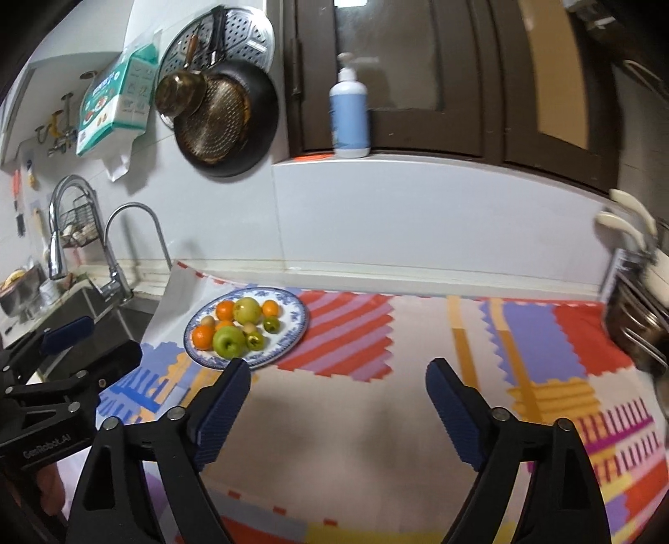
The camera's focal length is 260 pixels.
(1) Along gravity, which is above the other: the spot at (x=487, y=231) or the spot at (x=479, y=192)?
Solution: spot at (x=479, y=192)
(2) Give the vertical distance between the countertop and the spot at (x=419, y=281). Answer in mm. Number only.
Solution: 41
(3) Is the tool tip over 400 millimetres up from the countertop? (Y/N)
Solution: N
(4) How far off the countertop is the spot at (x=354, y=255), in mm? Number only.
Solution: 77
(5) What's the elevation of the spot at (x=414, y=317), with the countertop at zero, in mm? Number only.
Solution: 0
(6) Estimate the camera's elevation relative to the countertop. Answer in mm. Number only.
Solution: 269
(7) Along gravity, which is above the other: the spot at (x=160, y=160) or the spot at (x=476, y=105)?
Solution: spot at (x=476, y=105)
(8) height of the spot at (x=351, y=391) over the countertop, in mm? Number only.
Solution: 0
